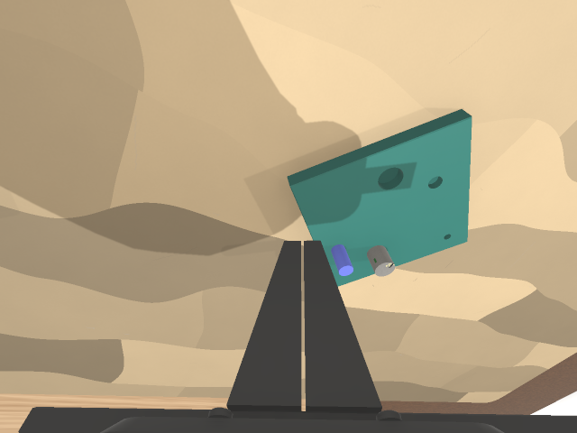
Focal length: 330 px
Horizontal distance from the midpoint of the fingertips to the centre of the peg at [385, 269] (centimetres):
6.9
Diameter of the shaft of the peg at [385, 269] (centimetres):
1.2
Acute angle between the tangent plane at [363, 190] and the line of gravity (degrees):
90
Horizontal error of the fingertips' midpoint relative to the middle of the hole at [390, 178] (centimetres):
5.0
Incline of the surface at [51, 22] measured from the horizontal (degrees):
0
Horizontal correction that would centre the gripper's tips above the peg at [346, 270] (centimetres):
4.8
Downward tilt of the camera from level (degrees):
49
